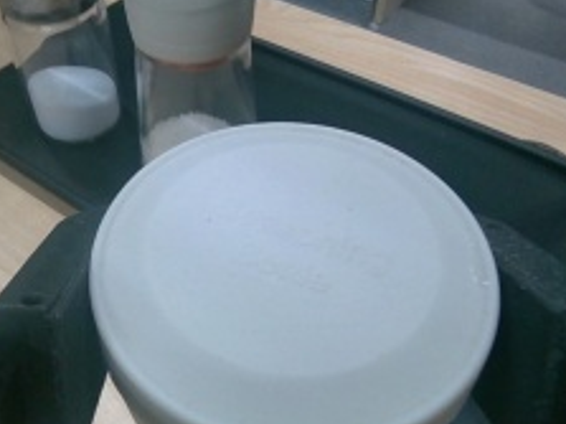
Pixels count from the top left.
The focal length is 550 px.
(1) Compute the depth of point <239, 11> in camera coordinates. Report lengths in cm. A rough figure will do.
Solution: 22 centimeters
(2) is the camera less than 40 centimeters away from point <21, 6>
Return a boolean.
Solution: true
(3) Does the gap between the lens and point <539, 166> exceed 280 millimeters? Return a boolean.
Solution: true
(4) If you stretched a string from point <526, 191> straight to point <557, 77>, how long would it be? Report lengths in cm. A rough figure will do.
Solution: 145 centimeters
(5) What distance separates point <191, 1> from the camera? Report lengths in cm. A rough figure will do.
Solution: 21 centimeters
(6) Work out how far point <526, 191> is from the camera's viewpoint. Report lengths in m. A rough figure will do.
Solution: 0.35 meters
